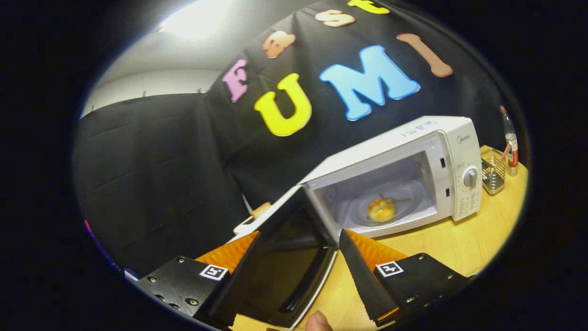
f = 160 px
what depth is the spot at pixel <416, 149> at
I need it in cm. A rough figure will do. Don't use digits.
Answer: twenty centimetres
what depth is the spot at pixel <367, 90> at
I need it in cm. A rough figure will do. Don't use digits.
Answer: forty-eight centimetres
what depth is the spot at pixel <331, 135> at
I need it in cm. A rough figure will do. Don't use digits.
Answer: sixty-two centimetres
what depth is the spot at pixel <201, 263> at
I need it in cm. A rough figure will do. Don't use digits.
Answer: seven centimetres
